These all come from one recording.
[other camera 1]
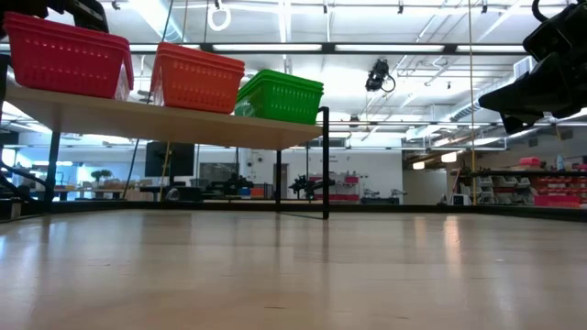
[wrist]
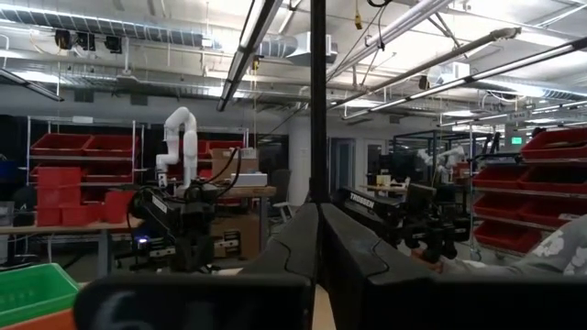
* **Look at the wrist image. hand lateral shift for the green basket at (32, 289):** 279mm left.
